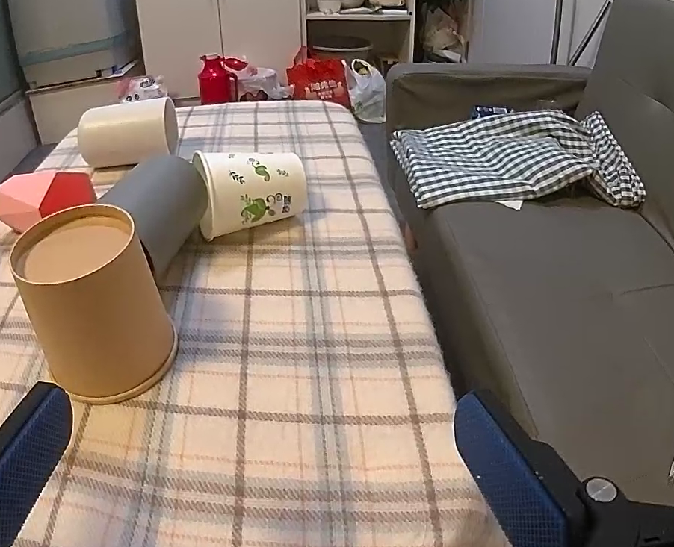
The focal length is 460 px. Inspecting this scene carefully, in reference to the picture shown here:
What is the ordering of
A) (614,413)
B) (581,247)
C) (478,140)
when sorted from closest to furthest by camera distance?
(614,413) < (581,247) < (478,140)

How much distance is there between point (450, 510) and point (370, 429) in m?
0.063

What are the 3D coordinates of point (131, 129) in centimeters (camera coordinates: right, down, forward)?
(-20.7, -14.9, 42.1)

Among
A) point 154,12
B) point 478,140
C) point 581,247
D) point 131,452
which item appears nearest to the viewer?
point 131,452

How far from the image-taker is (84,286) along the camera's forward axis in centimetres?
19.3

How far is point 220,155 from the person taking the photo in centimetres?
33.3

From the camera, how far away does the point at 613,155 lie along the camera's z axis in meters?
0.854

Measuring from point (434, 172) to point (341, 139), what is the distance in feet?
1.277

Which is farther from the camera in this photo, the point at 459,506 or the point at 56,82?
the point at 56,82

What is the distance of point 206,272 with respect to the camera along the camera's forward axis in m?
0.330

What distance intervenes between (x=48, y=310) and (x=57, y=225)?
6.0cm

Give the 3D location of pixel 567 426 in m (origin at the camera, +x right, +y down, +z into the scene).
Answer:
(0.272, 0.176, 0.465)

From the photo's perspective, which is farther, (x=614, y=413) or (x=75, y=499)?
(x=614, y=413)

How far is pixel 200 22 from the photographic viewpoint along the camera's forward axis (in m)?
1.641

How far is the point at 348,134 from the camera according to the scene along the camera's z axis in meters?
0.525

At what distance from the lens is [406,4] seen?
5.924 ft

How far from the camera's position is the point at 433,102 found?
40.65 inches

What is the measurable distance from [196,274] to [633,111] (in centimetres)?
97.3

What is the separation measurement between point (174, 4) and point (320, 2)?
63.4 cm

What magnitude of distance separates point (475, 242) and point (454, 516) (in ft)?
1.877

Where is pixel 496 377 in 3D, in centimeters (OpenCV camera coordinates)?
(20.9, 13.4, 56.0)

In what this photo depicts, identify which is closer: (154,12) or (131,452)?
(131,452)

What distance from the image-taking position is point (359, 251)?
354 mm
